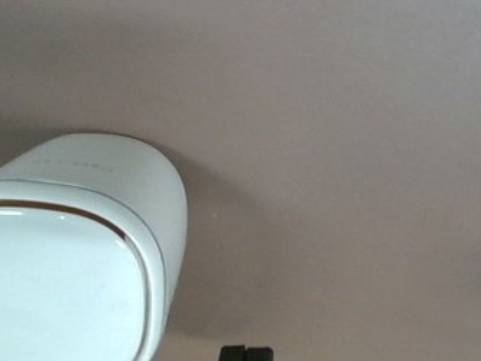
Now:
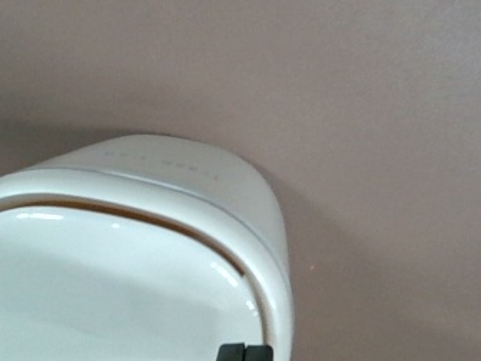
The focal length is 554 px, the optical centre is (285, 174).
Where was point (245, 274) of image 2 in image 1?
[122, 236]
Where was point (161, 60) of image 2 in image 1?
[79, 76]
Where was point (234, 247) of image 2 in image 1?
[112, 220]
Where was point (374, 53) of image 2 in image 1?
[237, 57]
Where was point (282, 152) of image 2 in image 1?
[180, 135]
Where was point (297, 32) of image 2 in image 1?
[177, 46]
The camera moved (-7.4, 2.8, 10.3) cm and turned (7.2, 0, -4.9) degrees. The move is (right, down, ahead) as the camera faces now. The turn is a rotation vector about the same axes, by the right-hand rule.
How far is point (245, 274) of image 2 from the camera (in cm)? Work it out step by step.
Same point in image 1: (122, 236)
Lens distortion: small
Corrected for the turn = (122, 236) rotated by (-7.2, 0, 4.9) degrees = (111, 293)
Disparity in x = 111 - 245 = -134 px
Pixels from centre = 111 - 285 = -174 px
Depth = (focal length * move right - pixels from centre * move ahead) / disparity = (554 * (-7.4) - (-174) * 10.3) / (-134) = (-4099.6 - (-1792.2)) / (-134) = -2307.4 / (-134) = 17.2 cm
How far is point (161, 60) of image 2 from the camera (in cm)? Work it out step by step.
Same point in image 1: (79, 76)
Lens distortion: small
Corrected for the turn = (79, 76) rotated by (-7.2, 0, 4.9) degrees = (88, 130)
Disparity in x = 88 - 161 = -73 px
Pixels from centre = 88 - 285 = -197 px
Depth = (focal length * move right - pixels from centre * move ahead) / disparity = (554 * (-7.4) - (-197) * 10.3) / (-73) = (-4099.6 - (-2029.1)) / (-73) = -2070.5 / (-73) = 28.4 cm
